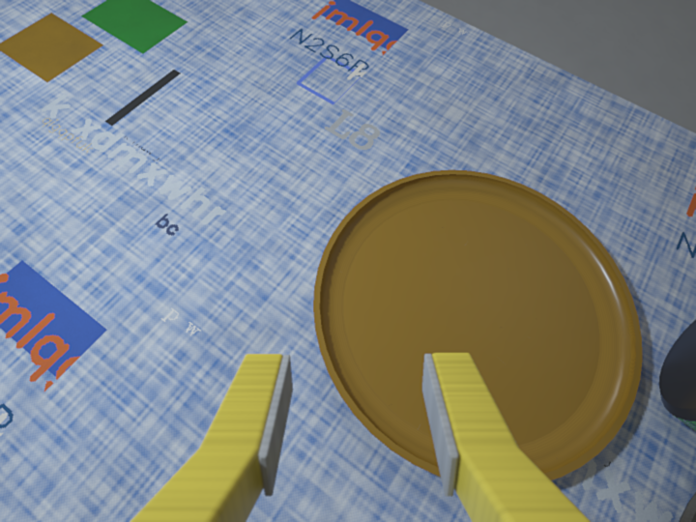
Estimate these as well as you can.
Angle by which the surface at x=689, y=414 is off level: 84 deg
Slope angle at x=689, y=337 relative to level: 90 deg
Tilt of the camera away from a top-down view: 26 deg
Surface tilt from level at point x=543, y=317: 0 deg
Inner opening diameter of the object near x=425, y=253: 0.191 m
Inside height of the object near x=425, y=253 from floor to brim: 0.011 m
